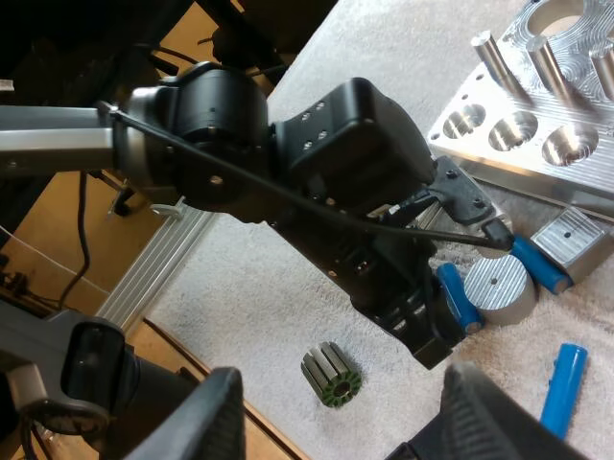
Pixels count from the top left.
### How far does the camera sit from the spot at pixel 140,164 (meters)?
0.342

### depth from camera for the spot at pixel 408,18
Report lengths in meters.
0.763

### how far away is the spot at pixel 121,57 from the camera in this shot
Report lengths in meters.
1.254

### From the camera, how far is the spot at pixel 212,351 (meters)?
0.649

